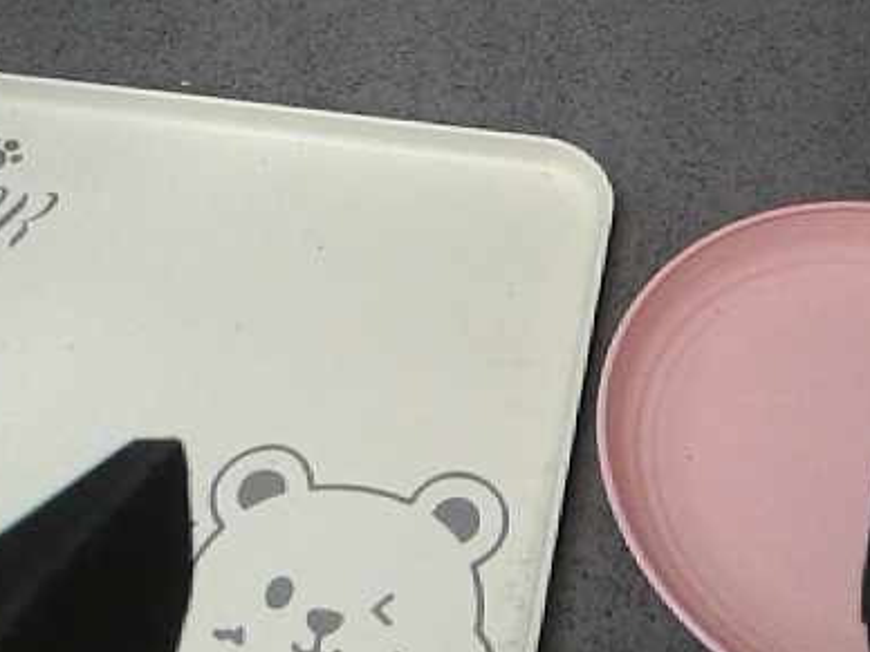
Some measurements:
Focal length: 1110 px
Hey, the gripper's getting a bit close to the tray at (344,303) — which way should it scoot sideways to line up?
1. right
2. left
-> 2
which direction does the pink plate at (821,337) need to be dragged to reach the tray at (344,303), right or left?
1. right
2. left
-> 2
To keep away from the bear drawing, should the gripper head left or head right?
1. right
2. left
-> 1
